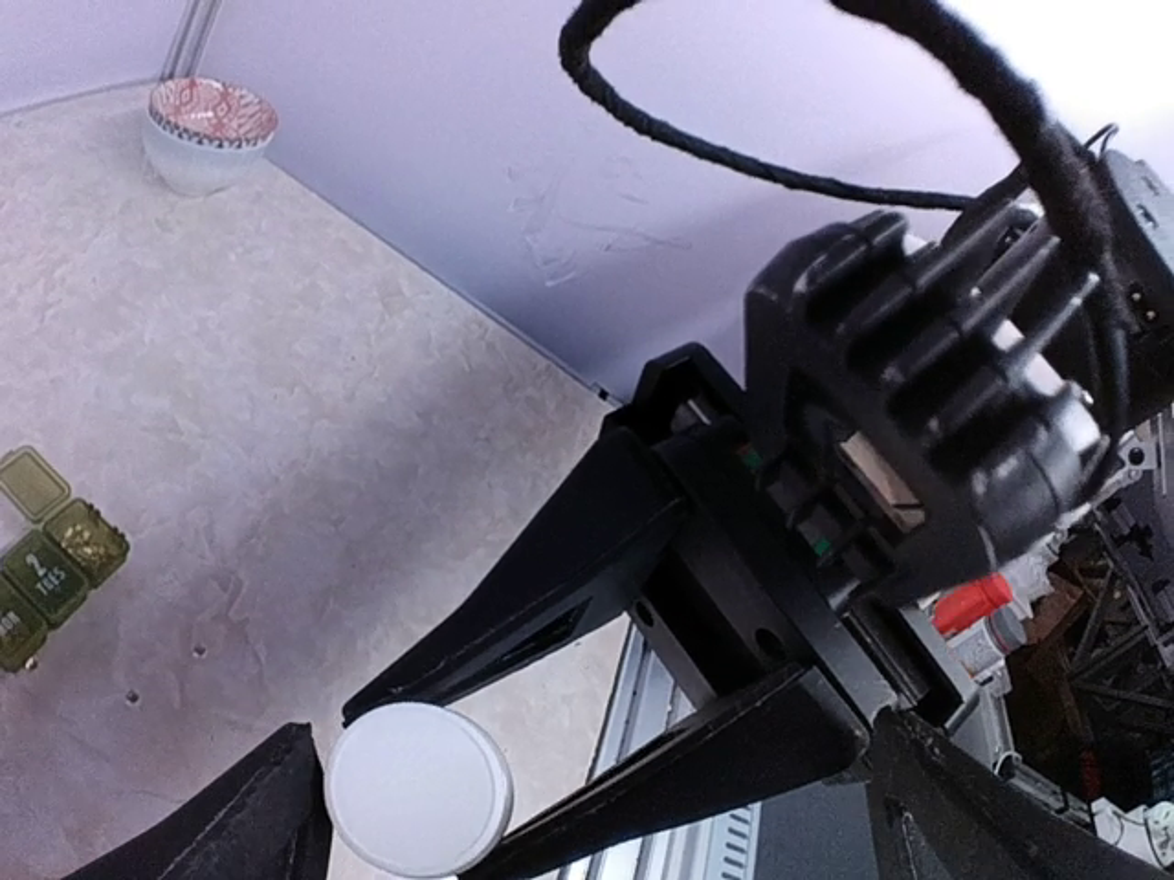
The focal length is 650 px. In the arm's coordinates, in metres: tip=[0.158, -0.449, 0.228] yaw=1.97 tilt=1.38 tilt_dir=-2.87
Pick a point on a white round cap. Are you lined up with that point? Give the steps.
White round cap: at (417, 780)
Going straight down, the gripper lands at: (558, 782)
Gap right in the image ≈ -0.027 m
Gap up in the image ≈ -0.007 m
Image right, in the arm's axes = (cos(yaw), sin(yaw)) = (cos(1.97), sin(1.97)) = (-0.389, 0.921)
Image up, in the arm's axes = (-sin(yaw), cos(yaw)) = (-0.921, -0.389)
Move = gap right * image right + gap up * image up = -0.027 * (-0.389, 0.921) + (-0.007) * (-0.921, -0.389) = (0.017, -0.022) m
Goal = tip + move = (0.158, -0.449) + (0.017, -0.022) = (0.175, -0.471) m
Length of the move = sqrt(0.017^2 + (-0.022)^2) = 0.028 m
Lined up (within 0.02 m)? 0.028 >= 0.02, so no
